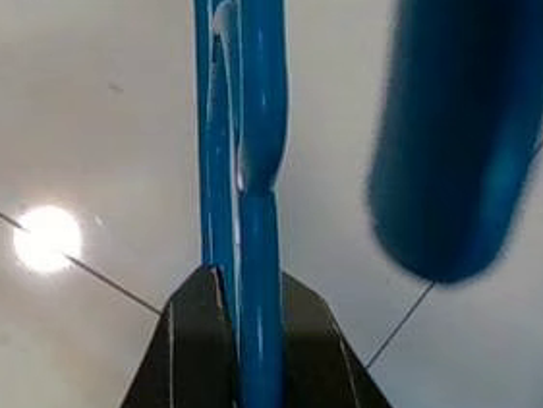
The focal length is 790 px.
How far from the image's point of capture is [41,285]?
2.104 ft

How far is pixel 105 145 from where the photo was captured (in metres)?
0.622

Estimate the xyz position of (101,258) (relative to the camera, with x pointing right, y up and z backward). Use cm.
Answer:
(-14.3, -4.5, -64.6)

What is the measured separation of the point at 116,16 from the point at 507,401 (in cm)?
57.6

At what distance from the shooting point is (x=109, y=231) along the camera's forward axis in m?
0.641

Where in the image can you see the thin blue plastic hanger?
(257,24)

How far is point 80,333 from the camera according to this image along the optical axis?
2.171ft

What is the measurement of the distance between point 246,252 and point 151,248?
1.944ft

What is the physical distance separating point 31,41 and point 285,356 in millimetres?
563

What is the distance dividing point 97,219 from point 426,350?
0.365m

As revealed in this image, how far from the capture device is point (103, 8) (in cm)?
59.5

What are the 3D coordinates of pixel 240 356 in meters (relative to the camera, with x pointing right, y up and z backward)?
(-0.003, -0.015, -0.077)

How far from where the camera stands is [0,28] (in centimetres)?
58.1

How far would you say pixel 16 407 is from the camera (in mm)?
661

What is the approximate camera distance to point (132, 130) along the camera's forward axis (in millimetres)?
624
